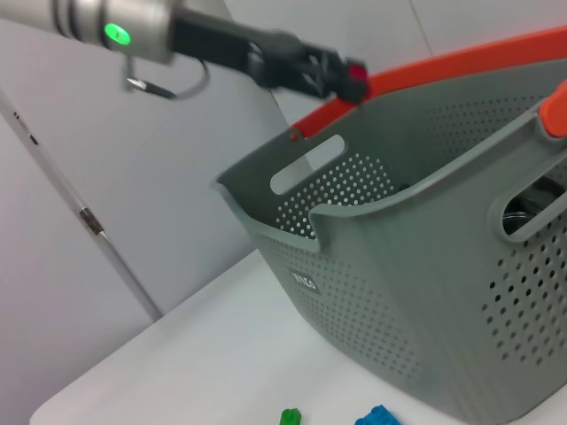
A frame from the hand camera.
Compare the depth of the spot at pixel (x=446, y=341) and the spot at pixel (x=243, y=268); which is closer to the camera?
spot at pixel (x=446, y=341)

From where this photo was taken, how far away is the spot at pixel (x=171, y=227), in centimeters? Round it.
86

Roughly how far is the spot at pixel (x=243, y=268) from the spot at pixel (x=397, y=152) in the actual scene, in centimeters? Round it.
32

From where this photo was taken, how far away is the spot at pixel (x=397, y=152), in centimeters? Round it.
67

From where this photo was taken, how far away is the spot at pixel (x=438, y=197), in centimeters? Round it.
30

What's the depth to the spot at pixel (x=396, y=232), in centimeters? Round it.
31

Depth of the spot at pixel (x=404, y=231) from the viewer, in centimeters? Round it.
31

